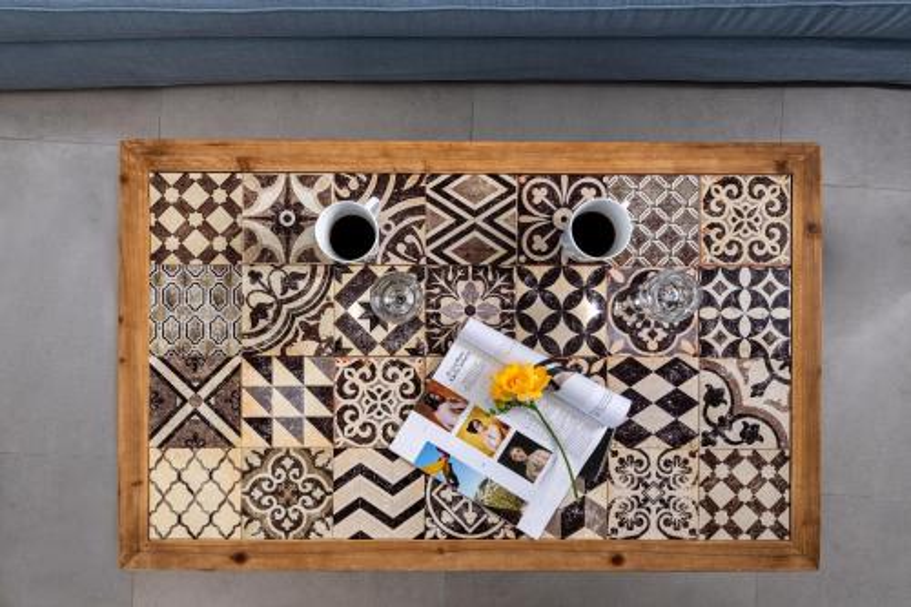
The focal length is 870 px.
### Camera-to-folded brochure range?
About 140 centimeters.

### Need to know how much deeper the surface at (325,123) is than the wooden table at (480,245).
About 45 centimeters.

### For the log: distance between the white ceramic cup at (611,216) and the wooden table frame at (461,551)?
About 59 centimeters.

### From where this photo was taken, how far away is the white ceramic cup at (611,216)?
About 136 centimeters.

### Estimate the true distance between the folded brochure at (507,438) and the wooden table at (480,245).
About 32 centimeters.

